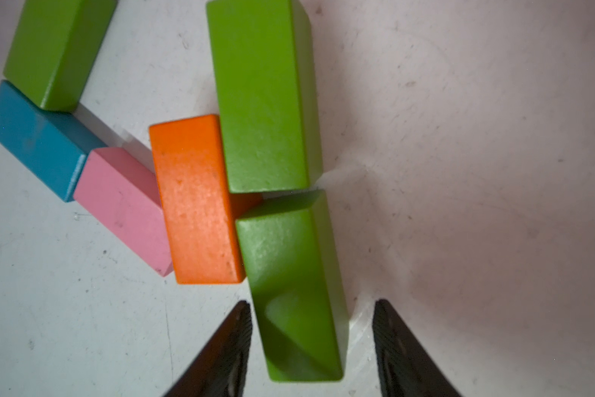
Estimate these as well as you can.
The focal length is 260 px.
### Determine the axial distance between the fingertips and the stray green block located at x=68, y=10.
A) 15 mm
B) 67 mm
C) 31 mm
B

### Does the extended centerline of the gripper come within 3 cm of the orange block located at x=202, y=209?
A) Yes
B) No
B

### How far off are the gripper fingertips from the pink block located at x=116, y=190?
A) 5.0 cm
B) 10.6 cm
B

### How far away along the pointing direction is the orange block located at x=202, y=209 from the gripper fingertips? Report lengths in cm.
1.7 cm

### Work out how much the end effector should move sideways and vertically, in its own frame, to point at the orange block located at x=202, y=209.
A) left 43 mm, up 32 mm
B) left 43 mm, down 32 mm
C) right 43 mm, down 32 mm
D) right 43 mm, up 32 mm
A

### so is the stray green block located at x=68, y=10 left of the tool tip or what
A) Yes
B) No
A

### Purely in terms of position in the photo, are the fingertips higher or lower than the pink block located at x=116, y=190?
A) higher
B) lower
B

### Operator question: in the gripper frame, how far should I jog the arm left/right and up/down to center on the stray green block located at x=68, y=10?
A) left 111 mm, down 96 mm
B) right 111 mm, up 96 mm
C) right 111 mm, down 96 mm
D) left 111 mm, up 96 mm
D

